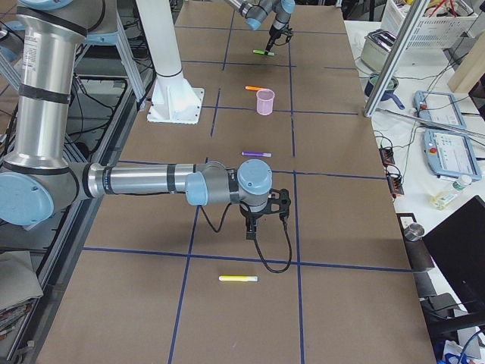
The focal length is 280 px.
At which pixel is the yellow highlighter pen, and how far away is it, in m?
(244, 278), 0.972 m
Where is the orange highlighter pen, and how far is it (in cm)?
(247, 87), 157.4 cm
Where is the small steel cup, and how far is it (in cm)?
(414, 232), 109.2 cm
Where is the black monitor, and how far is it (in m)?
(456, 243), 0.855 m
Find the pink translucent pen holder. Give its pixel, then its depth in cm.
(264, 100), 139.1 cm
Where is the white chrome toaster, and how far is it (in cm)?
(377, 45), 174.5 cm
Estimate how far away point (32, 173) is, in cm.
56.2
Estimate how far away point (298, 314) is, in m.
0.91
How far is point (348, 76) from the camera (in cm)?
163.5
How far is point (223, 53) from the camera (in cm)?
178.1
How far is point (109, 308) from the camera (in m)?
0.93
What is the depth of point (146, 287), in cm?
96.0
